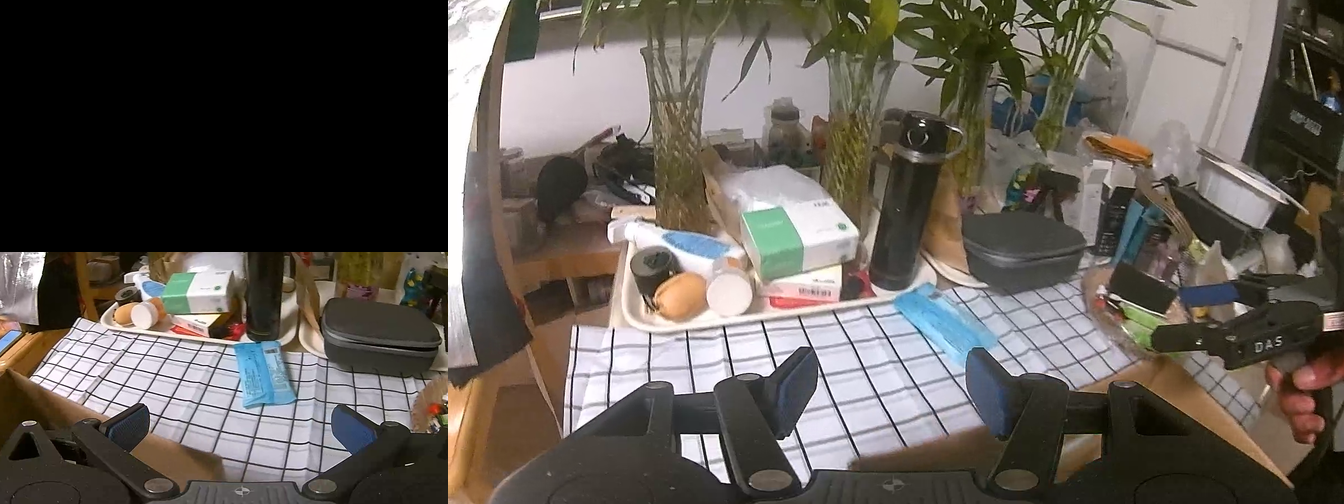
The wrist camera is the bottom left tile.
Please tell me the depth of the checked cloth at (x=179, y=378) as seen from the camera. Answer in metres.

0.450 m

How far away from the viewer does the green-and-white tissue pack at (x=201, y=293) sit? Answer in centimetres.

50.5 cm

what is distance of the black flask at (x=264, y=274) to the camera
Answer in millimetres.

445 mm

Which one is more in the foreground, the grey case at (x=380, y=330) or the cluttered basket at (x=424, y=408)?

the cluttered basket

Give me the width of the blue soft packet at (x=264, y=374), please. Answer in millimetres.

76 mm

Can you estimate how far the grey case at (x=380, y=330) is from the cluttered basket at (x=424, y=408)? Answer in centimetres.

14.4 cm

